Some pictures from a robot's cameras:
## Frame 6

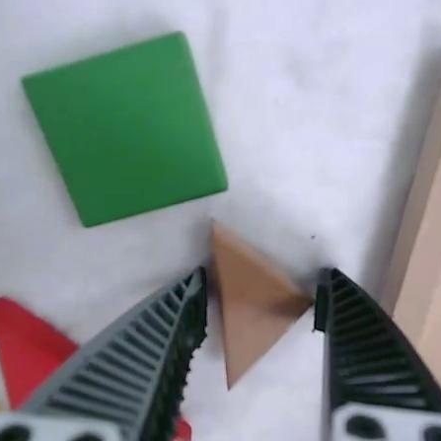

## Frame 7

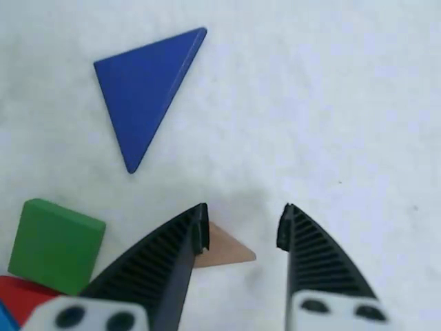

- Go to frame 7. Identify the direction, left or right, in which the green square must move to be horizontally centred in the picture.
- Right
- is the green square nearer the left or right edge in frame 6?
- Left
